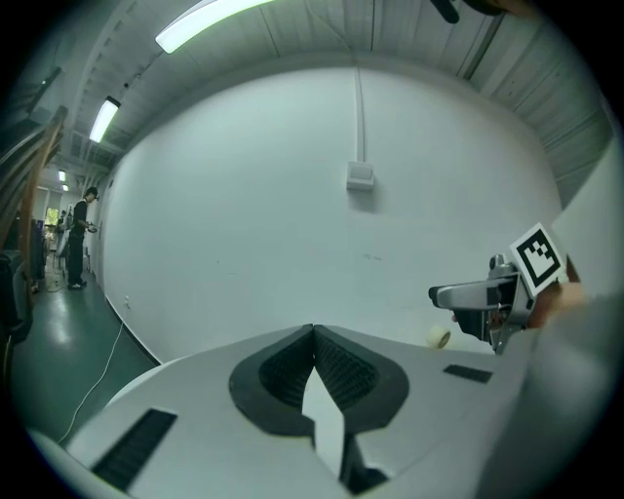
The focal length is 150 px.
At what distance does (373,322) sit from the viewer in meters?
0.439

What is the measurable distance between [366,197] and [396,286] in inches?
12.25

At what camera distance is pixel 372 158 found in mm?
465

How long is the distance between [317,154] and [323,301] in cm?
53.6

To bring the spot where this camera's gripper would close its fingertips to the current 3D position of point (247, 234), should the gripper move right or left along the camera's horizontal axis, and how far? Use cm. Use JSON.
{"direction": "left", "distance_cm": 25.5}

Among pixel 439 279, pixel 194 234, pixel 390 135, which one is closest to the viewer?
pixel 439 279

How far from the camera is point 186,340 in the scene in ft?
1.910

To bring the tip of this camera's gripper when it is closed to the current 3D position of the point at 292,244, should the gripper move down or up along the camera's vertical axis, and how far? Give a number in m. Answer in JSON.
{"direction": "up", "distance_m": 0.076}

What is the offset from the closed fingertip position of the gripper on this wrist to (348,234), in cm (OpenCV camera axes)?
(11.1, -10.7, 35.9)

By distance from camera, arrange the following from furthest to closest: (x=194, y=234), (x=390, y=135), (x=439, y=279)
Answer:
(x=194, y=234) > (x=390, y=135) > (x=439, y=279)

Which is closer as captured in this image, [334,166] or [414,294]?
[414,294]

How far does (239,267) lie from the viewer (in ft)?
1.748

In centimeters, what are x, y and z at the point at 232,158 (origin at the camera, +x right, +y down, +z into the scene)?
(-36.9, -43.1, 57.1)

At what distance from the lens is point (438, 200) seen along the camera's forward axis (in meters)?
0.419

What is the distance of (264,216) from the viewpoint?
524mm

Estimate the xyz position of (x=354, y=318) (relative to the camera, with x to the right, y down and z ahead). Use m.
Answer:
(0.140, 0.223, 0.450)

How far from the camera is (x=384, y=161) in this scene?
1.500 ft

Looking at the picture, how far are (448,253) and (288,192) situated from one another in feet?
2.026

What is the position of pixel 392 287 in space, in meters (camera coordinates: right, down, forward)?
(0.261, 0.118, 0.436)

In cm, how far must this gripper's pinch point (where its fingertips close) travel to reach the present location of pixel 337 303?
38.0

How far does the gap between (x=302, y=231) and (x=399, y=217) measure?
0.329m

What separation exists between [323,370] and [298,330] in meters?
0.035

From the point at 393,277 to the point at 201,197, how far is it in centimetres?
88.5

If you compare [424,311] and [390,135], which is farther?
[390,135]

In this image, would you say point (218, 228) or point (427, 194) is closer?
point (427, 194)

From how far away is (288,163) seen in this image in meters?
0.519

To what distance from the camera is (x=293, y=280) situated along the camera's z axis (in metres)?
0.492
